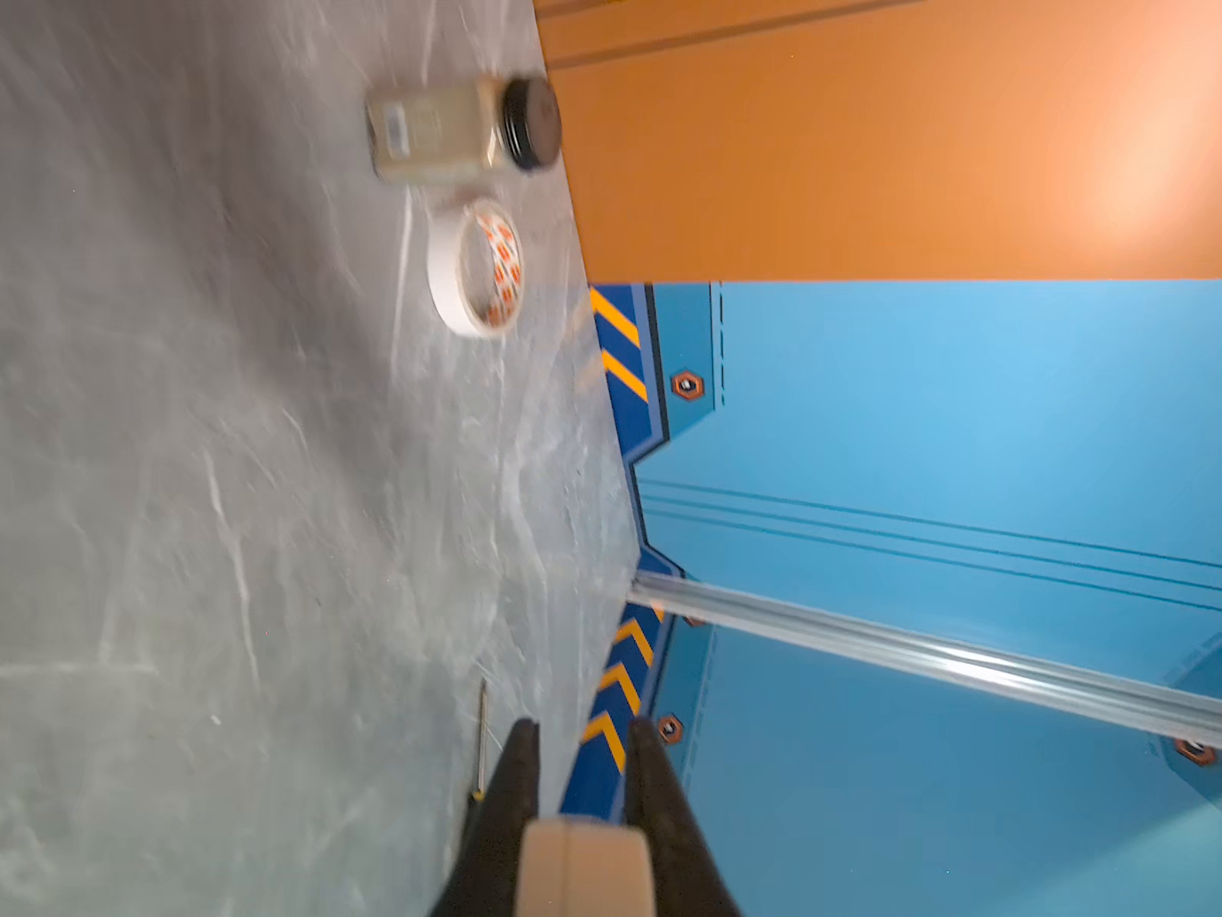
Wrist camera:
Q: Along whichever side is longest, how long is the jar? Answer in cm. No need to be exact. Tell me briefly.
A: Lengthwise, the jar comes in at around 11 cm.
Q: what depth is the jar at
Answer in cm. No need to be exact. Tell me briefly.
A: The jar has a depth from the camera of 27 cm.
